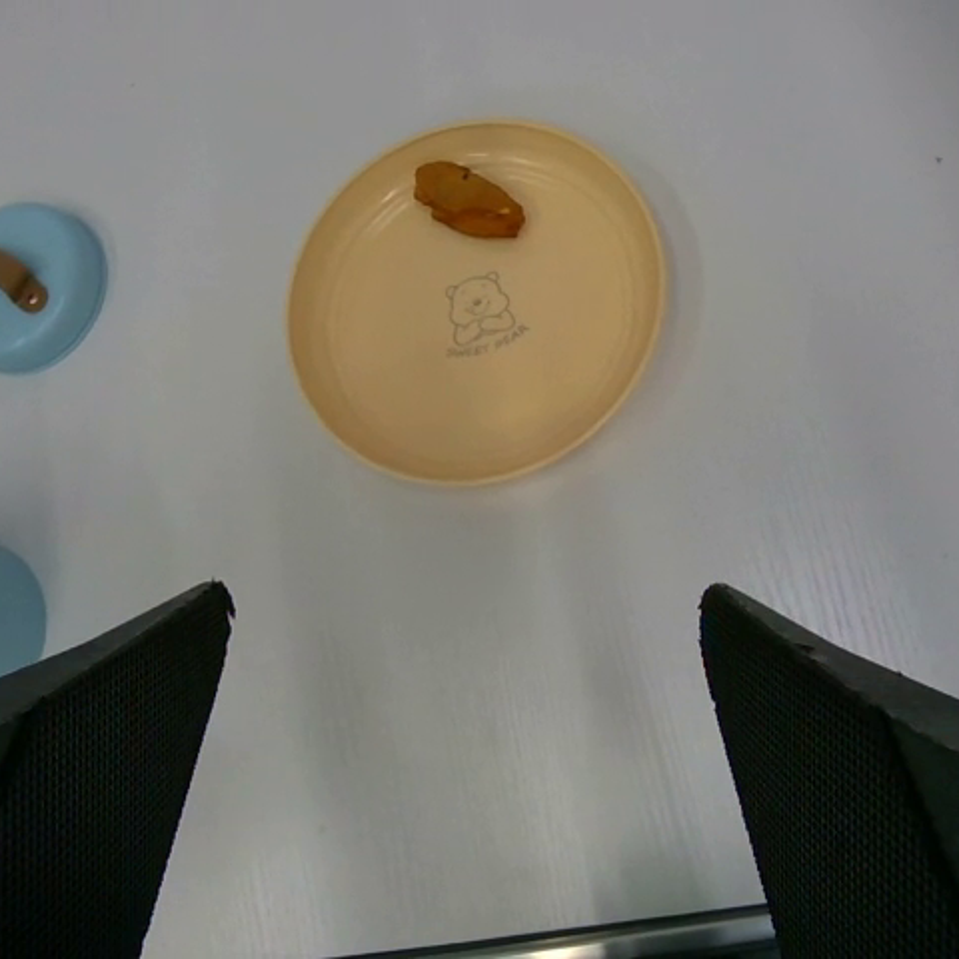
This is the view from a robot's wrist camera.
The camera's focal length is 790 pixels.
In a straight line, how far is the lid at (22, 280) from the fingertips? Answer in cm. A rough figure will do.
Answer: roughly 44 centimetres
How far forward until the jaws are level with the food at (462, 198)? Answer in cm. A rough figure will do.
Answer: roughly 31 centimetres
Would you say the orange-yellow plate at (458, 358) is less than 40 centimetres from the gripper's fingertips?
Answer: yes
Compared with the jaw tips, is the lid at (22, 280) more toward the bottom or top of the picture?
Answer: top
